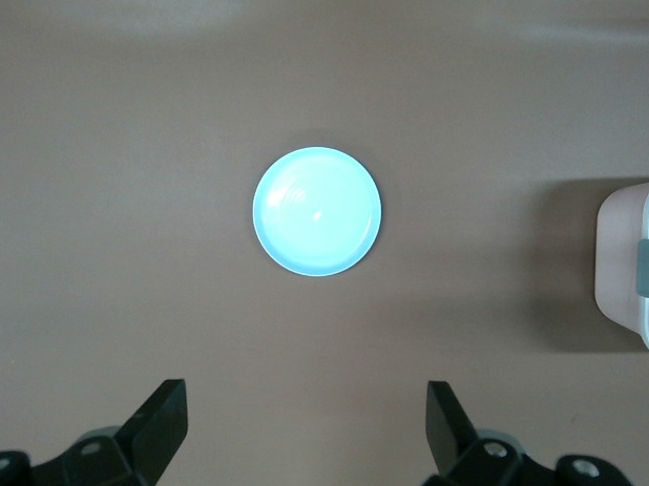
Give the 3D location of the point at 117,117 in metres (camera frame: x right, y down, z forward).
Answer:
(-0.310, -0.188, 0.614)

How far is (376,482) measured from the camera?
625 mm

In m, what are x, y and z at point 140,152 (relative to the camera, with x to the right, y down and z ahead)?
(-0.276, -0.135, 0.615)

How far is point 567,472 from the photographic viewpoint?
9.3 cm

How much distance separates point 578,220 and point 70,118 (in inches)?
30.26

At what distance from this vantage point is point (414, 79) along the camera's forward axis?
58.5cm

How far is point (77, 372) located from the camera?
2.107 feet

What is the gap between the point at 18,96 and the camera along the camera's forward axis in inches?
24.41

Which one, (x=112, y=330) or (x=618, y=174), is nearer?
(x=618, y=174)

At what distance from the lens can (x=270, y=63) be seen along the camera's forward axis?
59.6 cm

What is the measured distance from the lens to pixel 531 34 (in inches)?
22.52

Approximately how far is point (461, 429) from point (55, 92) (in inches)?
28.56

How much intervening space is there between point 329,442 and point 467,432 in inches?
22.61

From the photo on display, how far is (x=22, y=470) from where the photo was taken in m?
0.10

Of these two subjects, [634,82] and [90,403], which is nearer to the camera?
[634,82]

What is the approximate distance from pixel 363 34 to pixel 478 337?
476mm

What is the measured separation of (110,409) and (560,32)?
881mm

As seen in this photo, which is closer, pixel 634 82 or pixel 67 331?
pixel 634 82

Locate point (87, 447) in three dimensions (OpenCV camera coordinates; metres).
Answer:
(-0.060, 0.052, 0.103)

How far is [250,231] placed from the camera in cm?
61.4

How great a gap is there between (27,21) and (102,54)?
0.12 m
